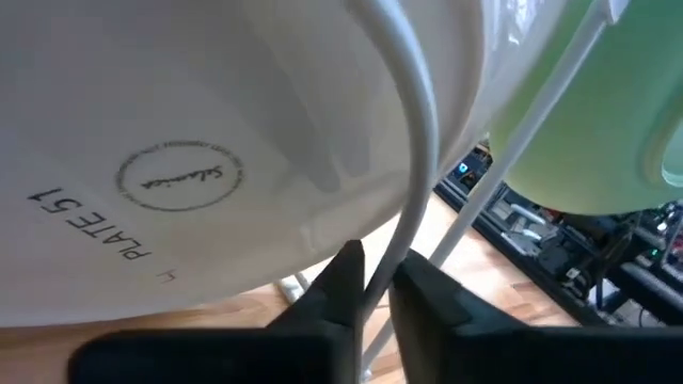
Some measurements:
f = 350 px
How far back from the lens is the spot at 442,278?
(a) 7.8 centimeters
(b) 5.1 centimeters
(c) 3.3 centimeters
a
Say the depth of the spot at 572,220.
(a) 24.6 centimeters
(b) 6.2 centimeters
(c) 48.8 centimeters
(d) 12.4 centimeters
c
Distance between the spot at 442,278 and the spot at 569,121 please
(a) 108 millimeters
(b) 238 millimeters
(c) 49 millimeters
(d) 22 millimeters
a
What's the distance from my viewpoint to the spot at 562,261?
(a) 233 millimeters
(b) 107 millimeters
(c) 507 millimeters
c
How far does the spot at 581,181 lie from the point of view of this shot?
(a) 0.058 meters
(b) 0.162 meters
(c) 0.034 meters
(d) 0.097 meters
b
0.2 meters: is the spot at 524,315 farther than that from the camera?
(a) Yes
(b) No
a
